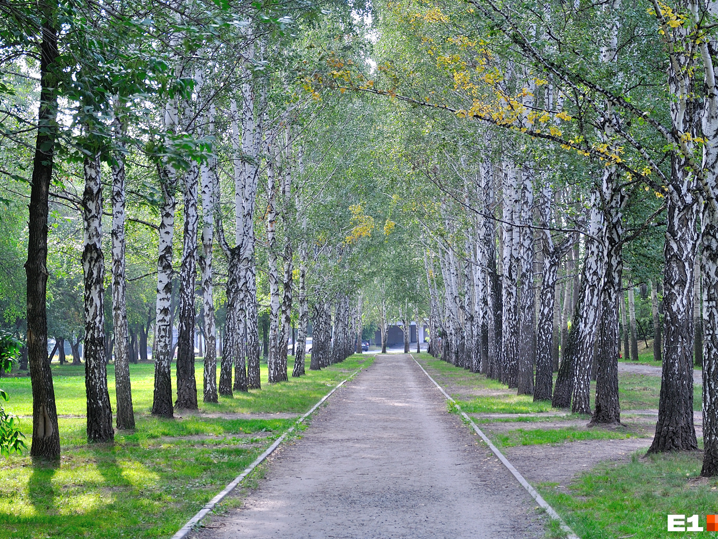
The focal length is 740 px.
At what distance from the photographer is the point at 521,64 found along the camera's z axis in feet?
56.7

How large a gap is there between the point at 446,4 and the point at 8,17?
1902 cm

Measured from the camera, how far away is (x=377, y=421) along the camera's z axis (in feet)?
60.5

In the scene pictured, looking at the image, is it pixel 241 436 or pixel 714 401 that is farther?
pixel 241 436

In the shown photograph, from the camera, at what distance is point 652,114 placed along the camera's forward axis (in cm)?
1440

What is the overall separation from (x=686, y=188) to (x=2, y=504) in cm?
1053

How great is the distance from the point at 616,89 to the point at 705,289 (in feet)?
10.8

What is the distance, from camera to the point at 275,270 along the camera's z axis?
3240cm

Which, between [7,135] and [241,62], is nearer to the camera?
[7,135]

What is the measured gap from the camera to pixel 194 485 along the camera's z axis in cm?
1003

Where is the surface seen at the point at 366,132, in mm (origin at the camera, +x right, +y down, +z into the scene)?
(411, -7195, 39030)

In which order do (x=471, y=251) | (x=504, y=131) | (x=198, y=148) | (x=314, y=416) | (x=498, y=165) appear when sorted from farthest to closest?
(x=471, y=251) > (x=498, y=165) > (x=314, y=416) > (x=504, y=131) > (x=198, y=148)

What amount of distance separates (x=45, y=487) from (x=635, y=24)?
14161 millimetres

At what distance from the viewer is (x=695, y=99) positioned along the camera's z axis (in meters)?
10.9

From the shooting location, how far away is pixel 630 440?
1403cm

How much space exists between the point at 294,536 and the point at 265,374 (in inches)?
1409

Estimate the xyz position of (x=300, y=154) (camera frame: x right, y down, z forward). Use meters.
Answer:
(-2.84, -5.58, 35.95)

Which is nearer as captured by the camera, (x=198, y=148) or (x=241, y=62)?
(x=198, y=148)

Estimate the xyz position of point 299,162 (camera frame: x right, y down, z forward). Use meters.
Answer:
(-2.87, -5.13, 35.58)

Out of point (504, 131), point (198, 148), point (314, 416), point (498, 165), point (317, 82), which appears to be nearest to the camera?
point (198, 148)

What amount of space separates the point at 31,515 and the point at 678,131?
9.16 metres

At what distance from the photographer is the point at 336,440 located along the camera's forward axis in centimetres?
1502

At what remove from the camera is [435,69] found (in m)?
27.0
